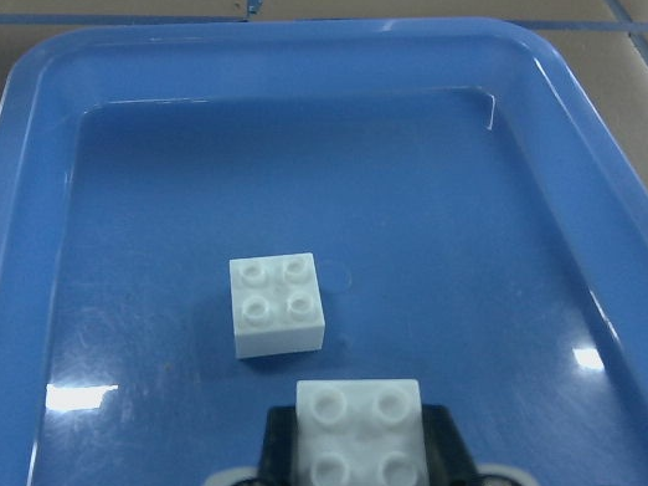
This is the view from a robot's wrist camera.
<question>How much more depth does the spot at pixel [271, 199] have than the free block at [277, 303]?
(1) 1.9 centimeters
(2) 5.4 centimeters
(3) 3.2 centimeters
(4) 1.1 centimeters</question>
<answer>(2)</answer>
<question>Need the closer of the held block at [361, 445] and the spot at pixel [206, 221] to the camera.
(1) the spot at pixel [206, 221]
(2) the held block at [361, 445]</question>
<answer>(2)</answer>
<question>Judge whether the spot at pixel [19, 417] lies more than 40 centimeters away from the camera.
(1) No
(2) Yes</question>
<answer>(1)</answer>
<question>depth from camera for the spot at pixel [353, 336]
(1) 40.6 centimeters
(2) 12.2 centimeters
(3) 6.7 centimeters
(4) 22.2 centimeters</question>
<answer>(4)</answer>
<question>Depth of the spot at pixel [426, 157] from the viewer?
(1) 3.4 centimeters
(2) 7.0 centimeters
(3) 28.3 centimeters
(4) 14.0 centimeters</question>
<answer>(3)</answer>
<question>Hey, which is nearer the camera, the spot at pixel [488, 10] or the spot at pixel [471, 265]?
(1) the spot at pixel [471, 265]
(2) the spot at pixel [488, 10]</question>
<answer>(1)</answer>
